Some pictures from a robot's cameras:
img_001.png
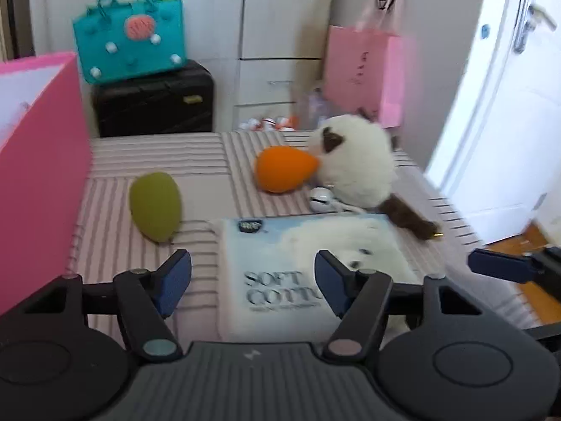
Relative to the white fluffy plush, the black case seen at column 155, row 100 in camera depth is farther.
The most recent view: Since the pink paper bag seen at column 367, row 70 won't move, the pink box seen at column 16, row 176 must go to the right in the image to meet it.
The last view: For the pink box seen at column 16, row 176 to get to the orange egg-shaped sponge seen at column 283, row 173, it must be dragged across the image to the right.
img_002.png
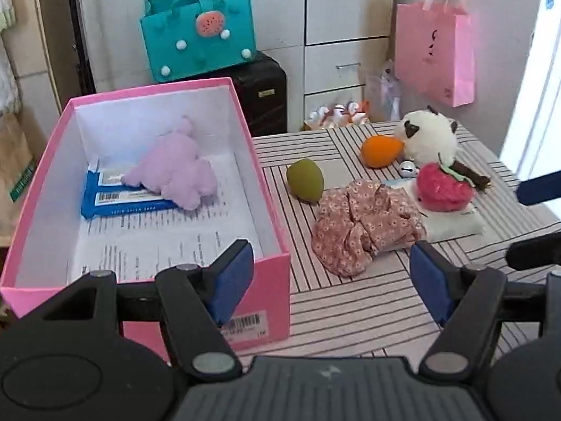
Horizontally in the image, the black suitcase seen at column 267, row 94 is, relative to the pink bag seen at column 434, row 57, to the left.
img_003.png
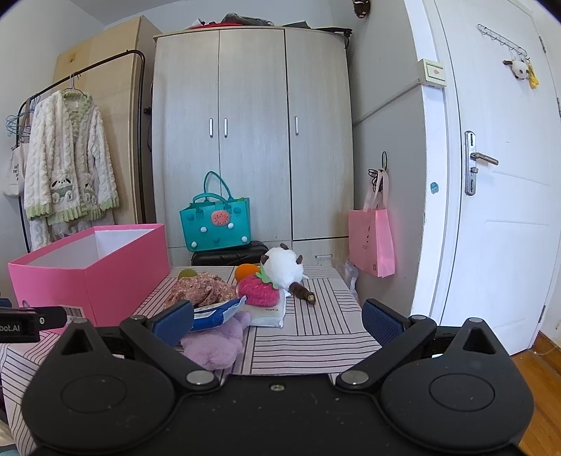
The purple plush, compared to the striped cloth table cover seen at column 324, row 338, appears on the left side in the image.
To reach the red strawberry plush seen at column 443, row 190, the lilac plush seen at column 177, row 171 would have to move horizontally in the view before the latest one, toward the right.
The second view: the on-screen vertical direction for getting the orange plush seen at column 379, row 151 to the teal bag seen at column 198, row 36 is up
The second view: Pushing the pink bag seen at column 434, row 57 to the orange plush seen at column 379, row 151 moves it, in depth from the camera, closer
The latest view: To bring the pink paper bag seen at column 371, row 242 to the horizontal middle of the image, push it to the left.
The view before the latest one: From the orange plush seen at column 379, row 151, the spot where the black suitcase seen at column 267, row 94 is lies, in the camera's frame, 22.3 cm to the left, 16.1 cm up and 58.1 cm forward.
